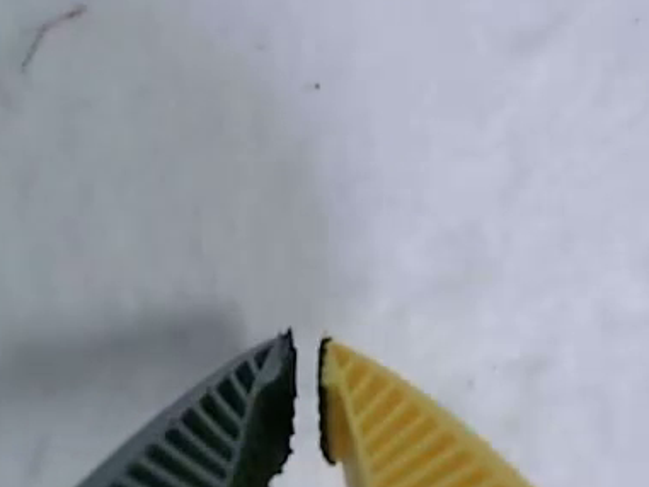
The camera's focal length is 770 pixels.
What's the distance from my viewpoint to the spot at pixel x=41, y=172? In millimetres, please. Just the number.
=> 139
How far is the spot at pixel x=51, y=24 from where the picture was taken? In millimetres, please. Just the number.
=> 143
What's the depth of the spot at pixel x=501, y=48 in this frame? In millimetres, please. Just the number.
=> 158
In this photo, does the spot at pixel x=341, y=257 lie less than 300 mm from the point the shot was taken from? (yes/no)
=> yes
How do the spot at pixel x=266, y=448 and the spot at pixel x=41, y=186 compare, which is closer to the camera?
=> spot at pixel x=266, y=448
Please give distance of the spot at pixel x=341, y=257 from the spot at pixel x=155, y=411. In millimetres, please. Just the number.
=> 44
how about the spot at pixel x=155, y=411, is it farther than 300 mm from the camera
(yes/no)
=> no
